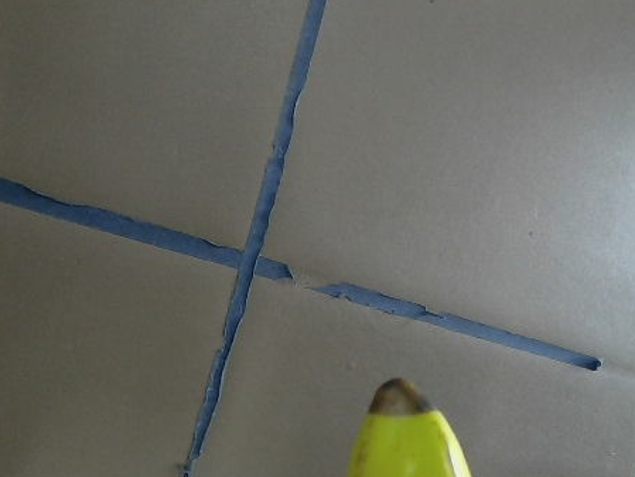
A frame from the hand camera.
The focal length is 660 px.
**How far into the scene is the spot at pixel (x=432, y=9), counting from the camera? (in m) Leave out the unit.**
0.407

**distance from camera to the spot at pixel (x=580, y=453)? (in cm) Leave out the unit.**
49.0

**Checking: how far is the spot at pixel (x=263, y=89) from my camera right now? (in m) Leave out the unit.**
0.352

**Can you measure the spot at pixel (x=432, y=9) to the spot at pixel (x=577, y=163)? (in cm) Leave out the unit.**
16.4

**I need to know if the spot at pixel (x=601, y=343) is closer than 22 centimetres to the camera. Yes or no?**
No

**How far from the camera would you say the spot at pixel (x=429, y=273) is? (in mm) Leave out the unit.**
411

